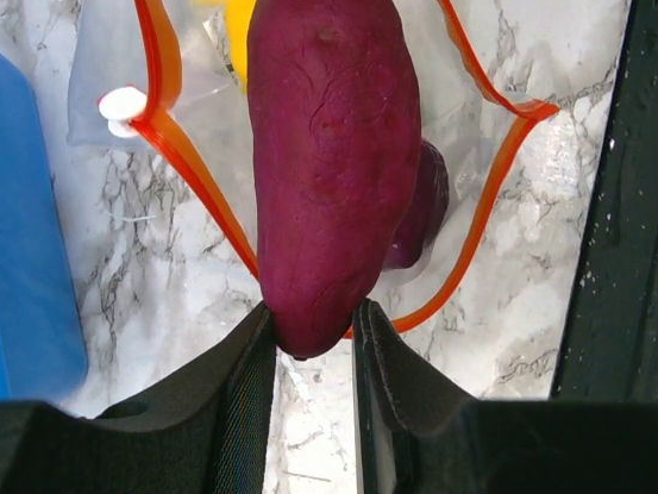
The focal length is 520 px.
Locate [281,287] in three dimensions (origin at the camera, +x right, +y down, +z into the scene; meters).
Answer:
(-0.012, 0.010, 0.131)

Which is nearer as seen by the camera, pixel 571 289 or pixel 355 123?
pixel 355 123

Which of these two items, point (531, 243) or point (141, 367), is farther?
point (141, 367)

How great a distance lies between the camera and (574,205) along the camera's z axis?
33.0 centimetres

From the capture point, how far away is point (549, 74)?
1.116 ft

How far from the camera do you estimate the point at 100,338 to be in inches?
14.53

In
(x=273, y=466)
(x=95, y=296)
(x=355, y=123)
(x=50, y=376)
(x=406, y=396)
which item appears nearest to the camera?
(x=406, y=396)

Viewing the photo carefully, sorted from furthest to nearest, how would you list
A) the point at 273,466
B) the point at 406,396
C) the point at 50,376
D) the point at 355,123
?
the point at 273,466, the point at 50,376, the point at 355,123, the point at 406,396

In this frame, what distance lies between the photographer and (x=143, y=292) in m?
0.368

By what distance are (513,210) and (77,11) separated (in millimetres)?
357

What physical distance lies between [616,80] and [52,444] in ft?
1.266

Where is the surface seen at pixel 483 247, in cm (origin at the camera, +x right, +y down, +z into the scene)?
(10.2, 0.0, 33.6)

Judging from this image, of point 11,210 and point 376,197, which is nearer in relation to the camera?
point 376,197

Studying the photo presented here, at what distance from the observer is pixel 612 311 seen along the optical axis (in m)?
0.321

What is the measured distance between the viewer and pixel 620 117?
0.332 m

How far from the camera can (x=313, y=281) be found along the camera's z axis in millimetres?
128

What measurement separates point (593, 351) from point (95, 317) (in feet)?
1.108

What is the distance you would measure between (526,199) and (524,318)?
3.05 inches

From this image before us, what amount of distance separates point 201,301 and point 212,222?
0.184 ft

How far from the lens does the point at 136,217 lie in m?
0.374

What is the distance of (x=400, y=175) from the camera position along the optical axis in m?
0.131

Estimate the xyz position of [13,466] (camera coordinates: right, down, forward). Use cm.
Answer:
(-2.0, 1.4, 3.3)

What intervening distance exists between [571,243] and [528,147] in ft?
0.226
